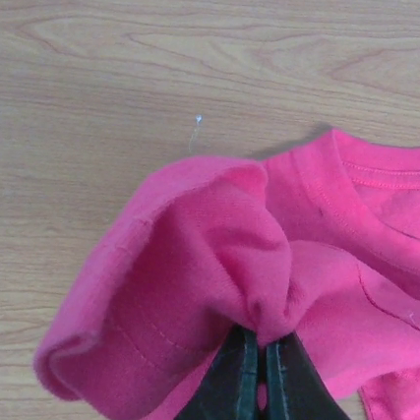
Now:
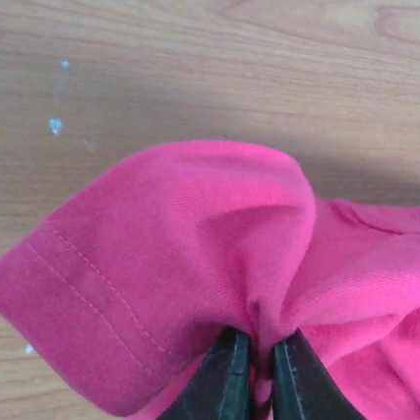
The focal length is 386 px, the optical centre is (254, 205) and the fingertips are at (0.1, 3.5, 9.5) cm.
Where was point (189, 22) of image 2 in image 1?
[302, 82]
